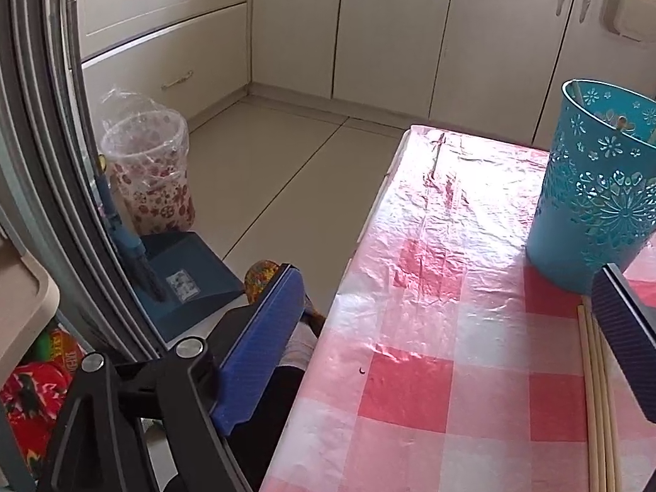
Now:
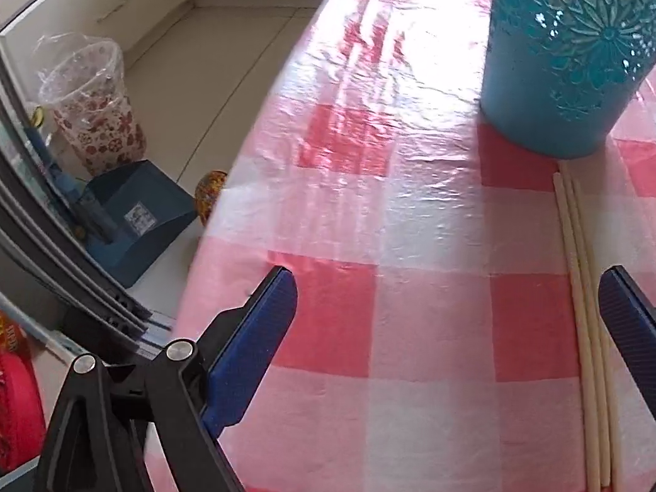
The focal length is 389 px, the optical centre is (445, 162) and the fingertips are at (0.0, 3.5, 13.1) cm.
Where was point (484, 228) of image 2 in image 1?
[527, 342]
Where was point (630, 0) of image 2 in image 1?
[642, 191]
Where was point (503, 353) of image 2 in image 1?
[537, 424]
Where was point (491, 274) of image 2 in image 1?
[530, 373]
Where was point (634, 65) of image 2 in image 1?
[642, 232]
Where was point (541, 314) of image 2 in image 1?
[563, 401]
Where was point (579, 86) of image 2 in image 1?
[602, 246]
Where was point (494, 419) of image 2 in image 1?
[528, 466]
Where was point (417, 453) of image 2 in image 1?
[475, 484]
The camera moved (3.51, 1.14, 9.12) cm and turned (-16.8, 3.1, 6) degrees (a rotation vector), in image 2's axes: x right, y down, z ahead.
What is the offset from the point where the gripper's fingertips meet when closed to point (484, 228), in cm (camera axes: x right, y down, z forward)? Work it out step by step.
Same point in image 1: (527, 342)
Lens distortion: too large to triangulate
Depth ≈ 20.9 cm
Right of the camera = (x − centre x) × depth / focal length = (484 − 445) × 20.9 / 389 = 2.1 cm
Down from the camera = (y − centre y) × depth / focal length = (228 − 162) × 20.9 / 389 = 3.5 cm
From the fingertips = (right, down, depth) − fingertips = (2.1, 3.5, 20.9) − (0.0, 3.5, 13.1) = (2.1, 0.0, 7.8) cm
Between the fingers? no
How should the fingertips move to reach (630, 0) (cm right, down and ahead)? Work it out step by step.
Same point in image 1: (642, 191)
Lens distortion: too large to triangulate
Depth ≈ 16.1 cm
Right of the camera ≈ 8.9 cm
Down from the camera ≈ -7.8 cm
From the fingertips = (right, down, depth) − fingertips = (8.9, -7.8, 16.1) − (0.0, 3.5, 13.1) = (8.9, -11.3, 3.0) cm
Between the fingers? no
